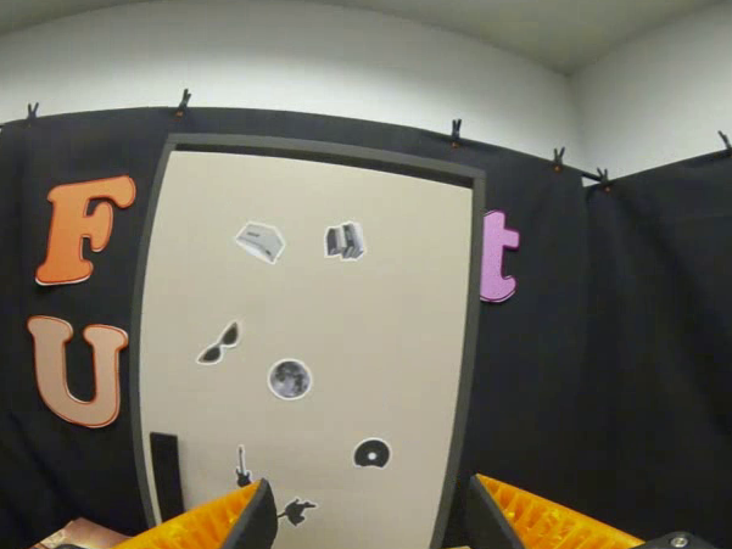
The camera is separated from pixel x=527, y=278 by 40 inches.
The distance between the lens and pixel x=519, y=251 is 41 inches.
Of pixel x=655, y=418 and pixel x=314, y=393, the more remote from the camera is pixel x=655, y=418.
Of pixel x=352, y=46 and pixel x=497, y=219, the camera is closer to pixel x=497, y=219.
The camera's distance to pixel x=503, y=189 comes out to 42 inches.
